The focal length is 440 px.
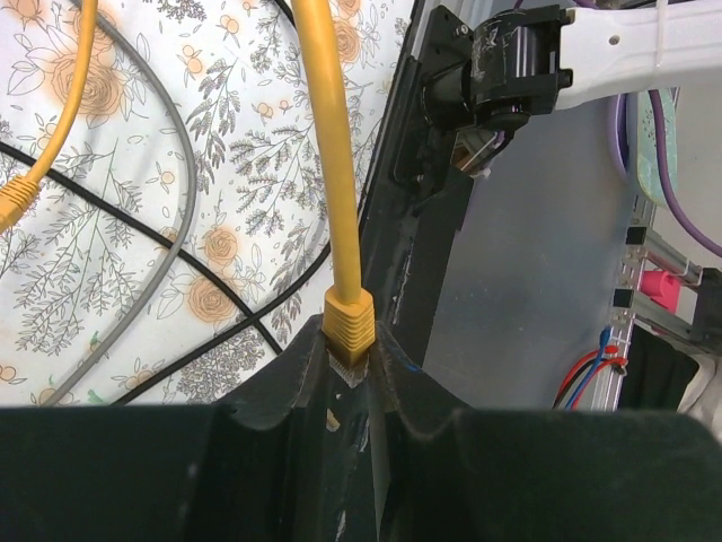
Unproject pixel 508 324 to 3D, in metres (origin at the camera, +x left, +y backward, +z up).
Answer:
(-0.199, -0.564, -0.063)

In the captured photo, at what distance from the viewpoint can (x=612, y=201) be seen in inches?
27.21

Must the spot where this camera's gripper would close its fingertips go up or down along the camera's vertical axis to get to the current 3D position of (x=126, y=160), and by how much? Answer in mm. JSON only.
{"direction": "up", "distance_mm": 100}

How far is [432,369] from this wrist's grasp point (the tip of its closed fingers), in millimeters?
368

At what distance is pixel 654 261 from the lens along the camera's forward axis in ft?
2.482

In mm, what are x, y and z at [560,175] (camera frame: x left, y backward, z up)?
(-288, -608, 138)

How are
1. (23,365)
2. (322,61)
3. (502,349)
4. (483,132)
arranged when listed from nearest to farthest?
(322,61) < (23,365) < (483,132) < (502,349)

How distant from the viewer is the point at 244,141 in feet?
1.182

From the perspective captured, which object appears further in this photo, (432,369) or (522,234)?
(522,234)

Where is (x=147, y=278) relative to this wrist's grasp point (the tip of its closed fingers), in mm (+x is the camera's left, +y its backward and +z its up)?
(150, -176, 16)

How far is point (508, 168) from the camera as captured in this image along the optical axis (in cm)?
54.8

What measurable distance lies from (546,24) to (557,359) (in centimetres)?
45.5

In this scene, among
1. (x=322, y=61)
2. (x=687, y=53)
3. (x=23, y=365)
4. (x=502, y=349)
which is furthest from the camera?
(x=502, y=349)

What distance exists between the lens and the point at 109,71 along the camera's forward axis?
305 millimetres

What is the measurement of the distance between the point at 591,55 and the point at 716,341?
77.3 cm

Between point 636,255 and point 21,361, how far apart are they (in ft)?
2.680

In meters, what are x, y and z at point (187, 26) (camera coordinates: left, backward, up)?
(0.124, -0.331, 0.188)

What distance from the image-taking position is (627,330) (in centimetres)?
70.6

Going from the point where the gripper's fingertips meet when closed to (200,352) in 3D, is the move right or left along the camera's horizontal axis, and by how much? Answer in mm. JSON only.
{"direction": "left", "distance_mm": 117}

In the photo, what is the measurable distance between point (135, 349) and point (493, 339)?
15.93 inches

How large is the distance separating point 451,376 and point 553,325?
20.6cm

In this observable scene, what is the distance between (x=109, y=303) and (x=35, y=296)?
0.044 m

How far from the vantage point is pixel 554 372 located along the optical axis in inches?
24.79

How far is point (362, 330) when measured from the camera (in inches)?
4.37

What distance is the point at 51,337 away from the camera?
0.967 ft

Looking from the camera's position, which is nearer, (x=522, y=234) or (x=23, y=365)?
(x=23, y=365)

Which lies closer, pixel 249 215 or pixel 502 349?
pixel 249 215
